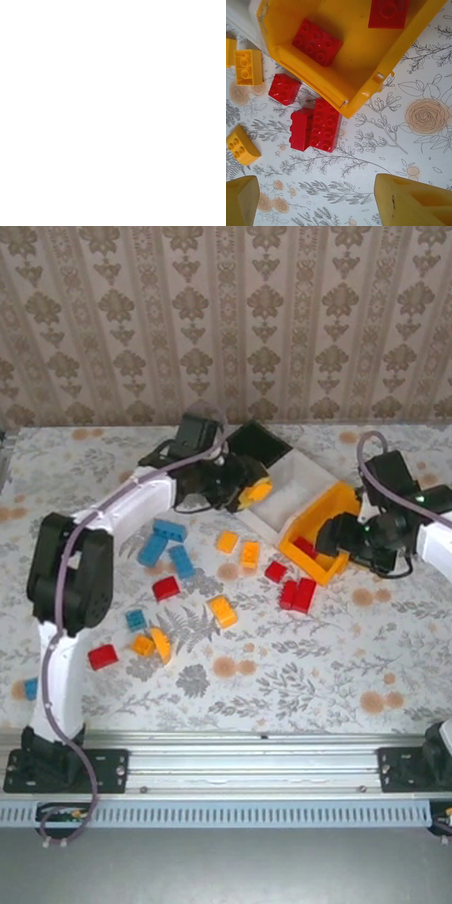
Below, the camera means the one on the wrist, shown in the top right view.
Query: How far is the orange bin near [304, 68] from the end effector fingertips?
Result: Approx. 130 millimeters
